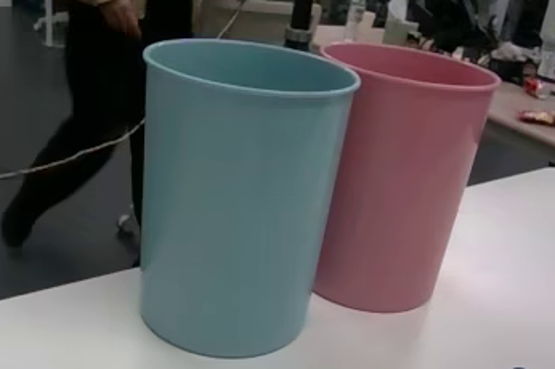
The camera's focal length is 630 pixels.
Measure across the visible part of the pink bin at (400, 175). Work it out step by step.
Real span ≈ 26.5 cm
Opposite edges: (401, 311), (410, 48)
Span in pixels = √((410 - 401)² + (311 - 48)²) = 263 px
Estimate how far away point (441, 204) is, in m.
0.563
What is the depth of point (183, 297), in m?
0.488
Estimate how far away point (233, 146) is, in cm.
42.5
